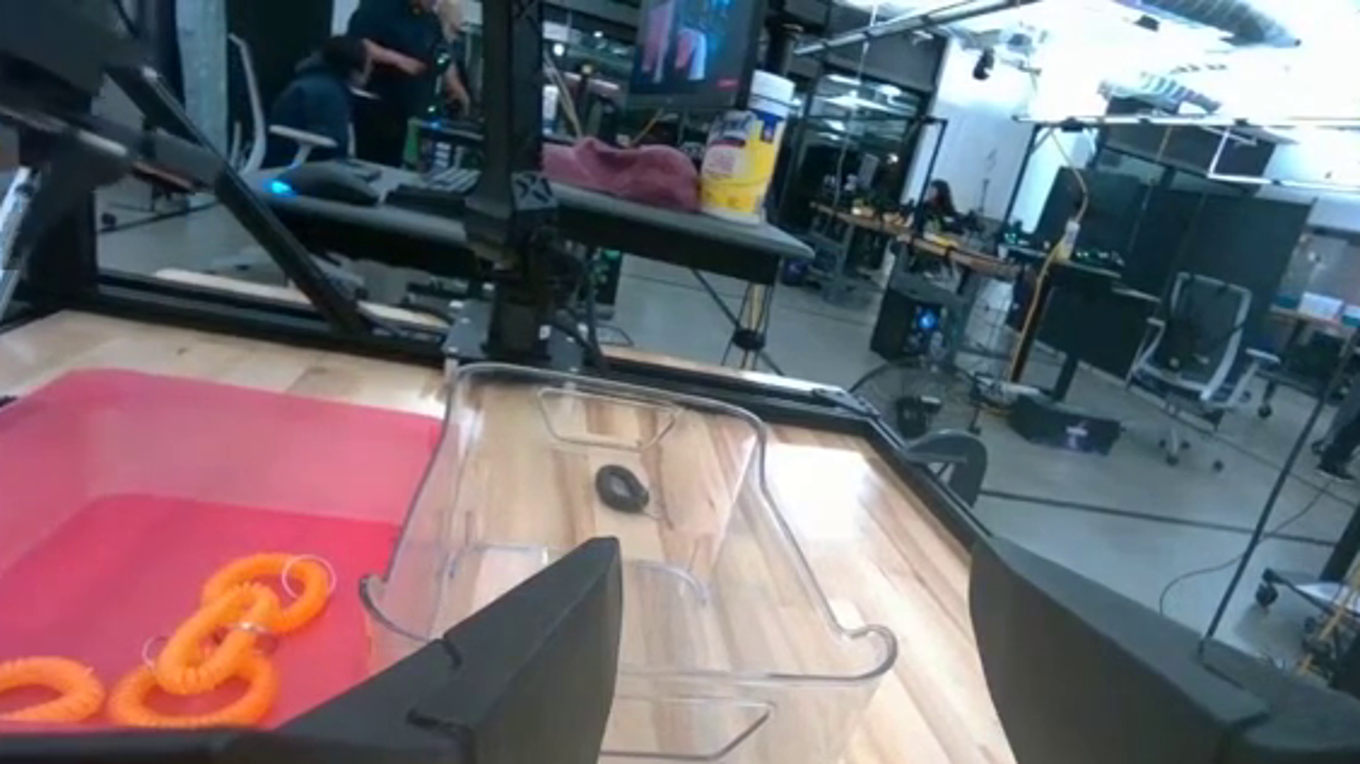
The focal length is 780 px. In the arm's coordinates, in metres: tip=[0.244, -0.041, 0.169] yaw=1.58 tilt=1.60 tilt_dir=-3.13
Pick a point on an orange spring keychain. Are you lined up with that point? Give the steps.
Orange spring keychain: pixel (56, 673)
Where the gripper would land if lowered straight down: below the image
Error right in the image ~ -0.220 m
Error up in the image ~ 0.142 m
Image right, in the arm's axes = (cos(yaw), sin(yaw)) = (cos(1.58), sin(1.58)) = (-0.009, 1.000)
Image up, in the arm's axes = (-sin(yaw), cos(yaw)) = (-1.000, -0.009)
Move = error right * image right + error up * image up = -0.220 * (-0.009, 1.000) + 0.142 * (-1.000, -0.009) = (-0.140, -0.221) m
Target = tip + move = (0.244, -0.041) + (-0.140, -0.221) = (0.104, -0.262) m
Distance to move = sqrt((-0.140)**2 + (-0.221)**2) = 0.262 m
Lined up (within 0.02 m)? 0.262 >= 0.02, so no
